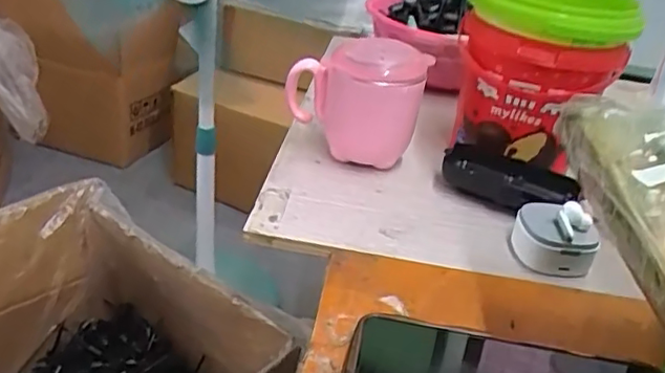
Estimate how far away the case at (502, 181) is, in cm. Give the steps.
Edges: (444, 155), (578, 199)
True span: about 11.8 cm
Span in the image = sqrt((578 - 444)^2 + (199 - 155)^2) = 141 px
Focal length: about 620 px
Depth = focal length * true span / span in the image = 620 * 11.8 / 141 = 51.9 cm
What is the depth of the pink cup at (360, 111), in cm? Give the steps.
Edges: (285, 91), (423, 91)
True span: about 11.8 cm
Span in the image = 423 - 285 = 138 px
Depth = focal length * true span / span in the image = 620 * 11.8 / 138 = 53.0 cm
